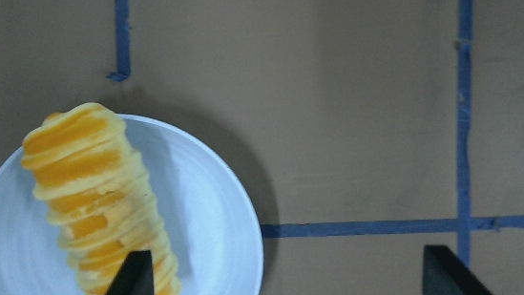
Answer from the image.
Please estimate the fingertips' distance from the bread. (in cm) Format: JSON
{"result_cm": 15}
